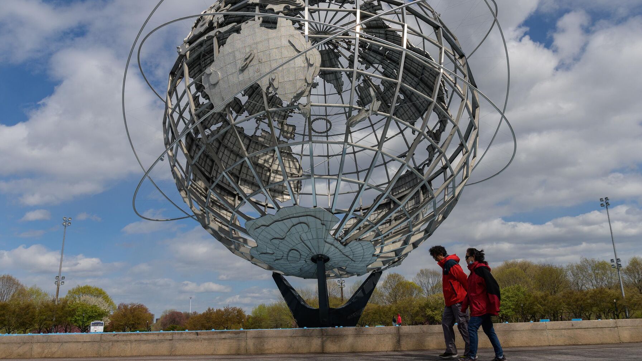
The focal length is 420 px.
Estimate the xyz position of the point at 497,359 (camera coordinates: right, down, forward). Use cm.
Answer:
(282, 287, 673)

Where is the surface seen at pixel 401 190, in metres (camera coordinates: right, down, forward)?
(3.88, 0.50, 20.16)

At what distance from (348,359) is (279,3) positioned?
41.0ft

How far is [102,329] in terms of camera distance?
1735 inches

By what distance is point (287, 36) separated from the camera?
46.8 ft

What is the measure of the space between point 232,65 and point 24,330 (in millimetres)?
57408

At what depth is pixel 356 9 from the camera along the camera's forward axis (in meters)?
14.8

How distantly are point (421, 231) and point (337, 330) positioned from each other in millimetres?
9157

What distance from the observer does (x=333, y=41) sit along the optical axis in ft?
59.7

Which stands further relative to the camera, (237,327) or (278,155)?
(237,327)

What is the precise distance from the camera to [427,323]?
60937 mm

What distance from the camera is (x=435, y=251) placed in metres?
8.56

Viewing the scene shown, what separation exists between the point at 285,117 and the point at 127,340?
478 inches

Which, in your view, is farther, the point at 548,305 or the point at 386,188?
the point at 548,305

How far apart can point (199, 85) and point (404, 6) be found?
8.95 meters

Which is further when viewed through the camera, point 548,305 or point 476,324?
point 548,305

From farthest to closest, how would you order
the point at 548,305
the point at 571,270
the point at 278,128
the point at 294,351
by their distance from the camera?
1. the point at 571,270
2. the point at 548,305
3. the point at 278,128
4. the point at 294,351

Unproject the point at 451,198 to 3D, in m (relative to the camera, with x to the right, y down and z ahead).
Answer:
(5.62, 0.78, 17.99)

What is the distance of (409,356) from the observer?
8.78 metres

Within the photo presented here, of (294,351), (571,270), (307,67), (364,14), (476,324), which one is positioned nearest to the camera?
(476,324)

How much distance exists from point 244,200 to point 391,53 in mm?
9044

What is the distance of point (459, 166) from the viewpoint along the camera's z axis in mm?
17385

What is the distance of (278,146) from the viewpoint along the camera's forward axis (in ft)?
47.9
